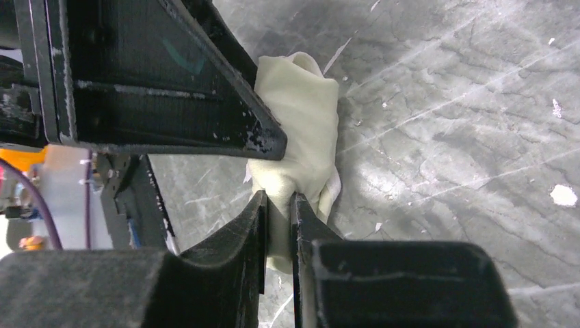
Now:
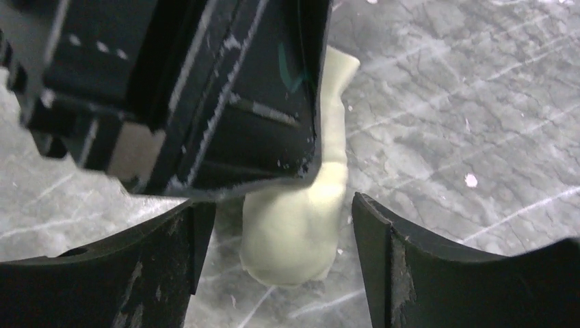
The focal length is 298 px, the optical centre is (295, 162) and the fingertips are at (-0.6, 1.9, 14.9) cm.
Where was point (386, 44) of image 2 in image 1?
[428, 26]
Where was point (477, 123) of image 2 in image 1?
[577, 104]
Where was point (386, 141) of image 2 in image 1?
[423, 138]
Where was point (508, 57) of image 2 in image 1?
out of view
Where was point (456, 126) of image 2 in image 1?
[533, 112]
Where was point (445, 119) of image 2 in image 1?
[513, 105]
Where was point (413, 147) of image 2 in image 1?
[460, 146]
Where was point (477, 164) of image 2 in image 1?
[575, 169]
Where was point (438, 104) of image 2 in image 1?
[501, 85]
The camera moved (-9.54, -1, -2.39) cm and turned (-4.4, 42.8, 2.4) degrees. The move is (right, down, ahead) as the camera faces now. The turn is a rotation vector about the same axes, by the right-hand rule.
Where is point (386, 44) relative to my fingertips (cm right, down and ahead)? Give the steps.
In image 1: (428, 26)
Lens distortion: small
Corrected for the turn = (428, 26) rotated by (4.4, -42.8, -2.4) degrees = (188, 1)
Parallax in x = 188 - 386 = -198 px
Pixels from centre = 188 - 295 = -107 px
Depth = (focal length · move right - pixels from centre · move ahead) / parallax = (298 · (-9.54) - (-107) · (-2.39)) / (-198) = (-2842.92 - 255.73) / (-198) = -3098.65 / (-198) = 15.6 cm
Right of the camera = (x - centre x) · depth / focal length = (386 - 295) · 15.6 / 298 = 4.8 cm
Down from the camera = (y - centre y) · depth / focal length = (44 - 162) · 15.6 / 298 = -6.2 cm
Offset = (right, down, depth) - fingertips = (4.8, -6.2, 15.6) - (-0.6, 1.9, 14.9) = (5.4, -8.1, 0.7) cm
Between the fingers? no
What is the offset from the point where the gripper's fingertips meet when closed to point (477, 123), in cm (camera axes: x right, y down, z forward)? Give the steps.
In image 1: (577, 104)
Lens distortion: small
Corrected for the turn = (577, 104) rotated by (4.4, -42.8, -2.4) degrees = (298, 94)
Parallax in x = 298 - 477 = -179 px
Pixels from centre = 298 - 295 = 3 px
Depth = (focal length · move right - pixels from centre · move ahead) / parallax = (298 · (-9.54) - 3 · (-2.39)) / (-179) = (-2842.92 - (-7.17)) / (-179) = -2835.75 / (-179) = 15.8 cm
Right of the camera = (x - centre x) · depth / focal length = (477 - 295) · 15.8 / 298 = 9.6 cm
Down from the camera = (y - centre y) · depth / focal length = (123 - 162) · 15.8 / 298 = -2.1 cm
Offset = (right, down, depth) - fingertips = (9.6, -2.1, 15.8) - (-0.6, 1.9, 14.9) = (10.2, -4.0, 0.9) cm
Between the fingers? no
